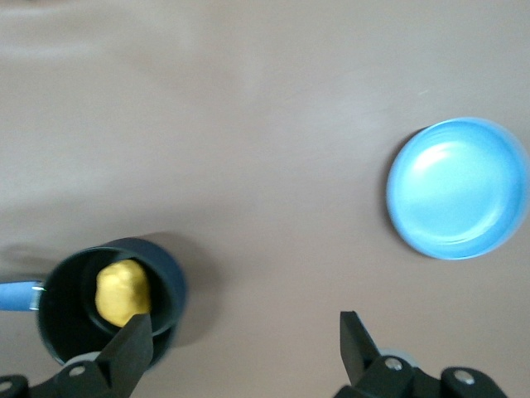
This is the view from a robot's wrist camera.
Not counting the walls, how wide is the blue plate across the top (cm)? about 18.8 centimeters
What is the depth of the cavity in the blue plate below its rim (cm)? about 1.4 centimeters
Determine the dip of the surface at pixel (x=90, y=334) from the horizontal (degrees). about 80 degrees
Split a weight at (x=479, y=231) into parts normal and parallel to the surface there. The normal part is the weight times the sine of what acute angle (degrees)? about 72 degrees
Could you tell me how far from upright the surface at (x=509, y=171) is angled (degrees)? about 69 degrees
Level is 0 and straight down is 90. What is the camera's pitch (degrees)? about 85 degrees
